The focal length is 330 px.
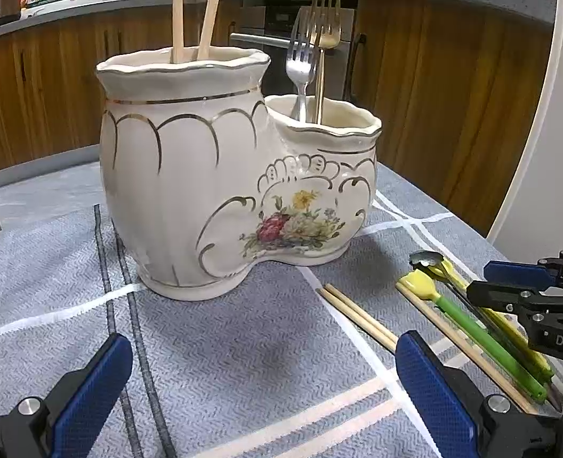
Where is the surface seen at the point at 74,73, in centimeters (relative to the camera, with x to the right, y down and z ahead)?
(-90.5, -71.0, 113.0)

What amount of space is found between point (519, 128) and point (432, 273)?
0.30 meters

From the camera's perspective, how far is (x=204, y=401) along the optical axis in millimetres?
137

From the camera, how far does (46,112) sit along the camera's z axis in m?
1.15

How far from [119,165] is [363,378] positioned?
0.524 ft

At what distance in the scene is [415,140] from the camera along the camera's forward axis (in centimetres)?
52.4

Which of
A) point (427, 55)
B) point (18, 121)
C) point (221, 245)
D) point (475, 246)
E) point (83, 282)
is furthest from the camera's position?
point (18, 121)

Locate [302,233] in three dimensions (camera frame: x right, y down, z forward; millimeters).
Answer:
(12, 2, 197)

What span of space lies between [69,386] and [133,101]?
10.9cm

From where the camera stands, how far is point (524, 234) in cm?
29.0

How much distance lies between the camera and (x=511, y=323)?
0.19m

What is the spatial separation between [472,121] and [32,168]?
1.72 meters

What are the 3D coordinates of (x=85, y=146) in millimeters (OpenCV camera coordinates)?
(-942, -415, 1355)

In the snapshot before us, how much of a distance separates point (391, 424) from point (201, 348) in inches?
4.19

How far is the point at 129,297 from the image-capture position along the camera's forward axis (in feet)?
0.59

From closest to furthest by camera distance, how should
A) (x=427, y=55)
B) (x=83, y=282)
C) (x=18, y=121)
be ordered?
(x=83, y=282), (x=427, y=55), (x=18, y=121)

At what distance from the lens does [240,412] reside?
13.5 cm

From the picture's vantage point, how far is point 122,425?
11.7 cm

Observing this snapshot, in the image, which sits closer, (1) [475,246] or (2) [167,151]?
(2) [167,151]

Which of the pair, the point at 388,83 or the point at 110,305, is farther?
the point at 388,83

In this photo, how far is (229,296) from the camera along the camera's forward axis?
0.19 metres

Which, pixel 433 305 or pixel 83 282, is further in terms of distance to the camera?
pixel 433 305
